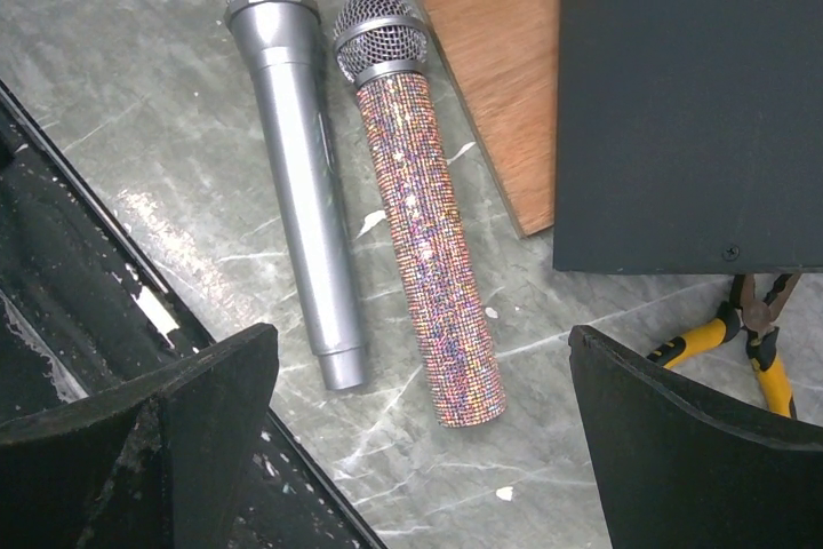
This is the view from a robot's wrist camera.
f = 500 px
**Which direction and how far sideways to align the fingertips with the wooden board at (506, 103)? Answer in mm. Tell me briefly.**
Approximately 44mm to the right.

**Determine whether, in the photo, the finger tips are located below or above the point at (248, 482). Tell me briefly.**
In the photo, the finger tips are above the point at (248, 482).

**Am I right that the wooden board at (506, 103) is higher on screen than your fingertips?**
Yes.

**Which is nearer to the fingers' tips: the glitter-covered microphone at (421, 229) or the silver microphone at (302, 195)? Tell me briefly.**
Looks like the glitter-covered microphone.

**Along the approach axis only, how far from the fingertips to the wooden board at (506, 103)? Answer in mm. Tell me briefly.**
Still 176mm.

